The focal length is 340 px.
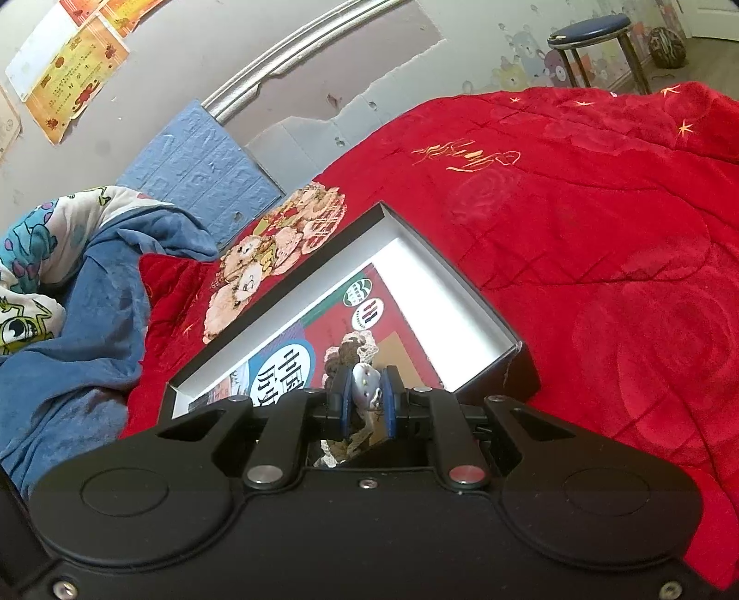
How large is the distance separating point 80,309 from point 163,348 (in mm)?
235

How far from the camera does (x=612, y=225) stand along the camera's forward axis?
0.579 feet

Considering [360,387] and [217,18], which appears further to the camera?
[217,18]

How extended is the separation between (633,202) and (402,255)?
196 mm

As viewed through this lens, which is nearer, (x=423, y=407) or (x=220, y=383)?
(x=423, y=407)

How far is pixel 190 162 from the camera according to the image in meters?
0.86

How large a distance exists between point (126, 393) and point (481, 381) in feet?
2.12

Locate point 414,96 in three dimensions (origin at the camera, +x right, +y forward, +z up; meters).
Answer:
(0.148, 0.947, 0.607)

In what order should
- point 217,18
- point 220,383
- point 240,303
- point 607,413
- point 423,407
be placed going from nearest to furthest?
point 423,407
point 607,413
point 220,383
point 240,303
point 217,18

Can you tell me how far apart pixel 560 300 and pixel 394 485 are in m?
0.16

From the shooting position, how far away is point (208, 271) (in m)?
0.71

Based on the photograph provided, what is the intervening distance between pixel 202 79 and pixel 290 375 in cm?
93.0

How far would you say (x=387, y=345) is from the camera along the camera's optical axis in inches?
9.19

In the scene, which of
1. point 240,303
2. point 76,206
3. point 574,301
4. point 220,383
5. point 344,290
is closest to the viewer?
point 574,301

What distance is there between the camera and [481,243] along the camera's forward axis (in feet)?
0.80

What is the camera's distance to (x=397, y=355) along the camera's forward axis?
0.22 m

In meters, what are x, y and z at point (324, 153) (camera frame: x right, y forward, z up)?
(-0.127, 0.958, 0.407)

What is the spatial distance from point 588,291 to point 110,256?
83.6 cm

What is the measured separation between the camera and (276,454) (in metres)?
0.06

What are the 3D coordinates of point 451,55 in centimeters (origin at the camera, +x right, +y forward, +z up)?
(27.3, 91.0, 76.7)

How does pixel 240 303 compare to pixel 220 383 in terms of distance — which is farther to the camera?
pixel 240 303

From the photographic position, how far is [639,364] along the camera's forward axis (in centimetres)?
11.9

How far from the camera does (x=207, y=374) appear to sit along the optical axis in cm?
35.2
